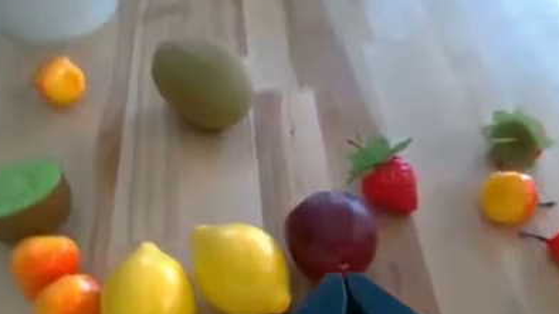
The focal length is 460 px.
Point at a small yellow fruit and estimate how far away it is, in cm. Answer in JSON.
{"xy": [510, 195], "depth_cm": 25.5}
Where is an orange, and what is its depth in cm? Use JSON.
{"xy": [61, 76], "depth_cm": 30.3}
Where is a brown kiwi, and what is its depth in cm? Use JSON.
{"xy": [17, 201], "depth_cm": 23.2}
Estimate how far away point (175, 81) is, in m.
0.283
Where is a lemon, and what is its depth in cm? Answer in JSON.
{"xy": [237, 255], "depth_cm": 21.5}
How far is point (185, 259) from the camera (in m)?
0.255
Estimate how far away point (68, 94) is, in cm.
30.8
